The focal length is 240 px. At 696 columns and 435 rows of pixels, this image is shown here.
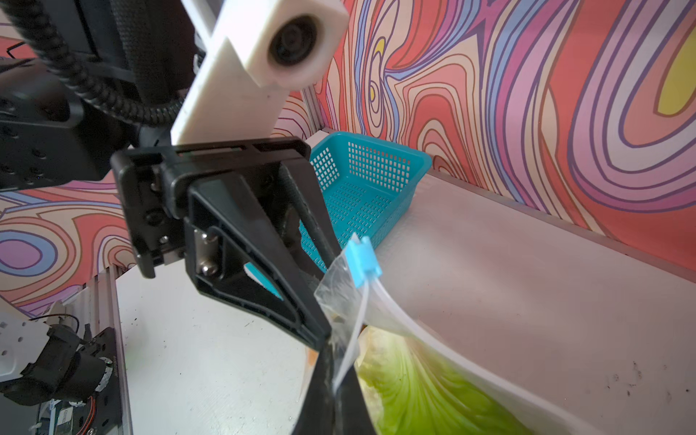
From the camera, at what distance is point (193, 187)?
99 millimetres

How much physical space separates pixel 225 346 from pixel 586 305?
0.558m

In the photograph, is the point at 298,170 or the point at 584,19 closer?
the point at 298,170

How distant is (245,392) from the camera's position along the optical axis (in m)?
0.374

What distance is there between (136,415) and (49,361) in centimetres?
14.6

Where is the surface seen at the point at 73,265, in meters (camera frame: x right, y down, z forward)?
(-0.653, 0.113, 0.609)

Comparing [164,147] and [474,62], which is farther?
[474,62]

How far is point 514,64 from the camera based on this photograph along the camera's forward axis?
0.377 m

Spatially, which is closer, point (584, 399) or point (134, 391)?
point (584, 399)

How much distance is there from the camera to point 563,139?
382mm

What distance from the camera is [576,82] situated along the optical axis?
13.26 inches

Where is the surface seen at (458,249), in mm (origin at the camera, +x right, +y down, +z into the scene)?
(223, 55, 437)

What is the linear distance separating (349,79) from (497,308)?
59.5 centimetres

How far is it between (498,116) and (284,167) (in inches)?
18.31

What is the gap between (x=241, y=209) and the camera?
4.06 inches

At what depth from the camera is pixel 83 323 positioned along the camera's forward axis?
54.8 centimetres

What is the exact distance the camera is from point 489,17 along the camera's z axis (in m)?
0.369
